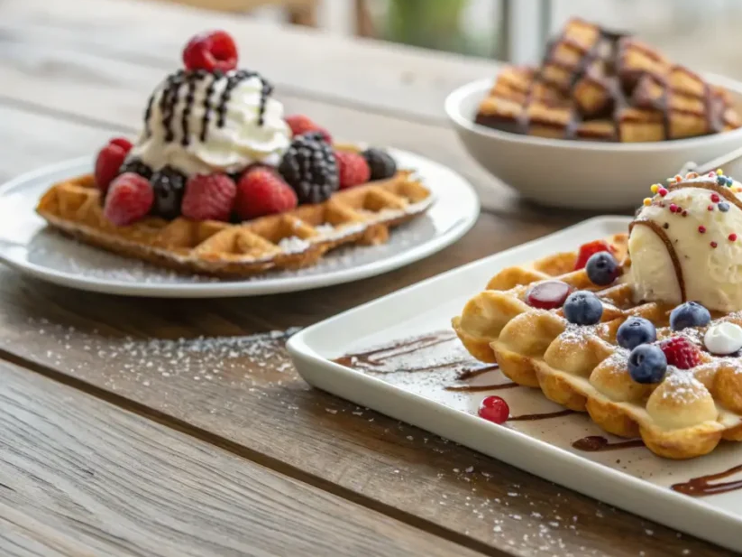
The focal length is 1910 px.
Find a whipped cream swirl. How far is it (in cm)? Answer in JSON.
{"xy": [214, 124], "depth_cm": 86.9}
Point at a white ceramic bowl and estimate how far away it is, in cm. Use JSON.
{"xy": [598, 160], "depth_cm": 91.3}
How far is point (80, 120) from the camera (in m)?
1.132
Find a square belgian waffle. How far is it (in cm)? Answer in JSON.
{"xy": [246, 236], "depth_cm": 83.8}
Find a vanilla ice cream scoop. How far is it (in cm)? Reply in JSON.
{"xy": [706, 245], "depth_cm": 74.6}
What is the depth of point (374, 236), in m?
0.876
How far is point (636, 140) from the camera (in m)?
0.934
